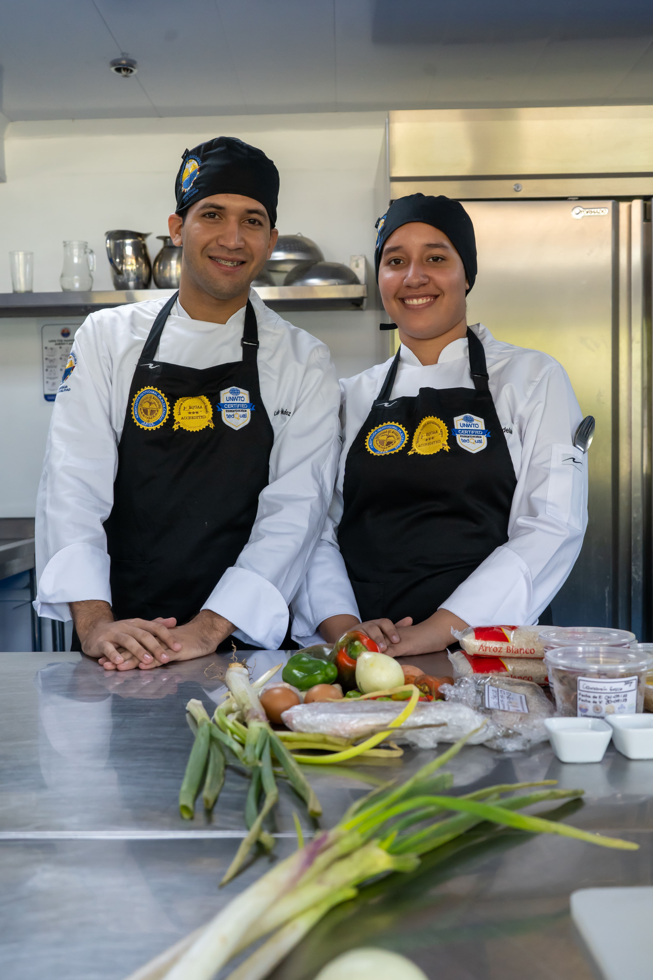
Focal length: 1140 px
[INFO] more distant of the black chef cap near (227, 174) / the small white ceramic dish near (579, 739): the black chef cap
[INFO] the clear plastic container with lid near (585, 637) distance to camera: 1.50 meters
[INFO] deeper of the fish fillet in plastic wrap near (385, 712) and the point at (646, 32): the point at (646, 32)
[INFO] distance from camera to the metal bowl near (322, 275): 3.34 meters
[INFO] the point at (225, 226) depth from viewpoint: 2.08 meters
[INFO] measured depth of the point at (594, 208): 3.11 meters
[INFO] range to the point at (600, 171): 3.12 meters
[INFO] point-to-point distance the small white ceramic dish near (579, 739)–the black chef cap near (227, 174): 1.23 meters
